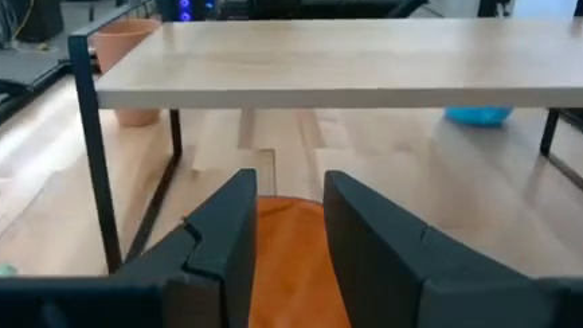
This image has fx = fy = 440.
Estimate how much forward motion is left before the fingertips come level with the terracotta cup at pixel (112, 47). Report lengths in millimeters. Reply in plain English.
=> Still 408 mm.
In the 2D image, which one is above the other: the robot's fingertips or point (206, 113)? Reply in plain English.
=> Point (206, 113) appears above the robot's fingertips in the 2D image.
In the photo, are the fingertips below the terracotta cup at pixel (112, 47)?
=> Yes.
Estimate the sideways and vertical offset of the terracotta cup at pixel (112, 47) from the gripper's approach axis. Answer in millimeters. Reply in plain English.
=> It's 176 mm left and 48 mm down.
